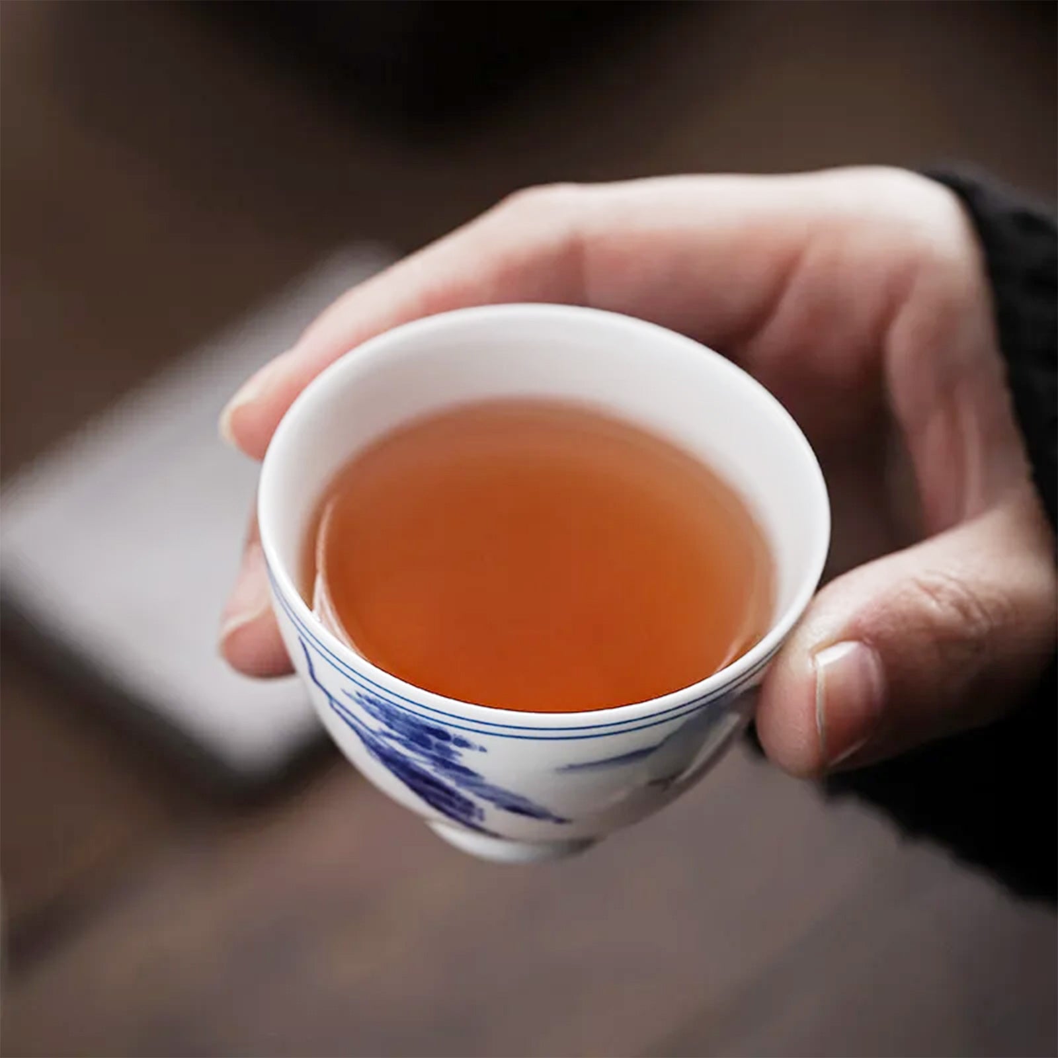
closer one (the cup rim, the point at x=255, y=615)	The cup rim.
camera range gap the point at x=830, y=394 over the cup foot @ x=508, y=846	72 mm.
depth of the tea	301 mm.
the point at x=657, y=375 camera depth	301 mm.
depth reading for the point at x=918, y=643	294 mm.
